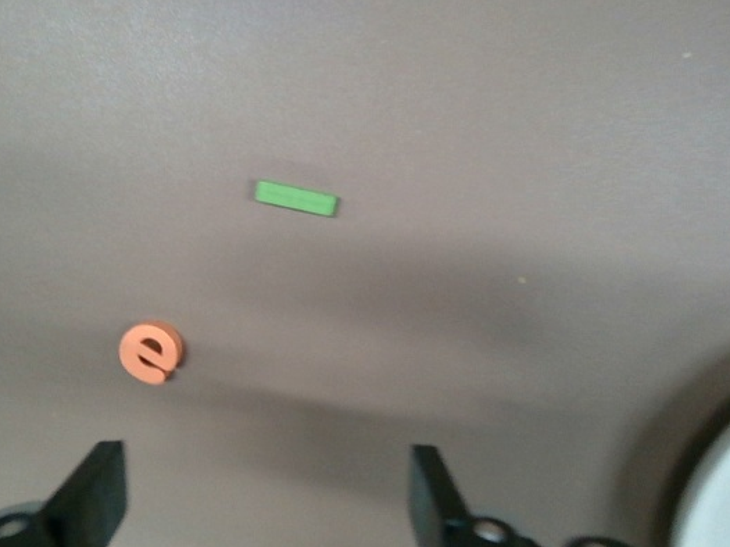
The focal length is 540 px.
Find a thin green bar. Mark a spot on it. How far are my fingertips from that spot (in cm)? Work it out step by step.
Where the fingertips would meet: at (272, 461), depth ≈ 16.4 cm
Thin green bar: at (271, 193), depth ≈ 21.4 cm
Forward = object depth − fingertip depth = 21.4 − 16.4 = 5.0 cm
Right of the fingertips ≈ -0.4 cm
Down from the fingertips ≈ -8.9 cm
Distance = √(forward² + right² + down²) = √(5.0² + (-0.4)² + (-8.9)²) = 10.2 cm
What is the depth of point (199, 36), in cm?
21.1
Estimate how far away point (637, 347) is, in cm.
22.8
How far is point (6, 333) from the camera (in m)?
0.238
